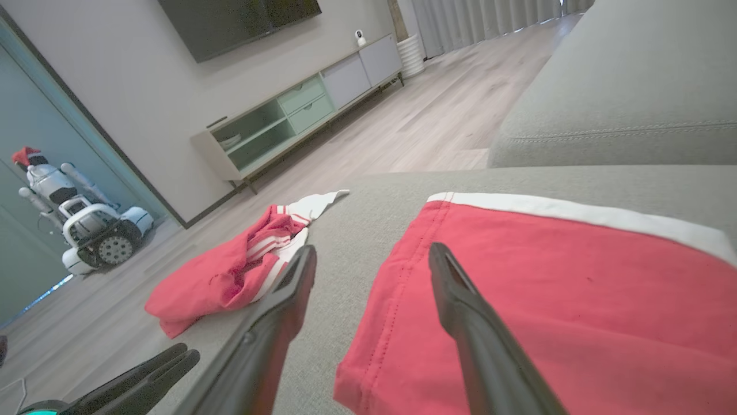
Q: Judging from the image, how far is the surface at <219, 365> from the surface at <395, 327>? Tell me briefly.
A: About 8.5cm, straight-line.
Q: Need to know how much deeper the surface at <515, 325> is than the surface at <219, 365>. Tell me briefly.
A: Approximately 5.5cm.
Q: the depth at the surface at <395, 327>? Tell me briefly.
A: Estimated at 13.2cm.
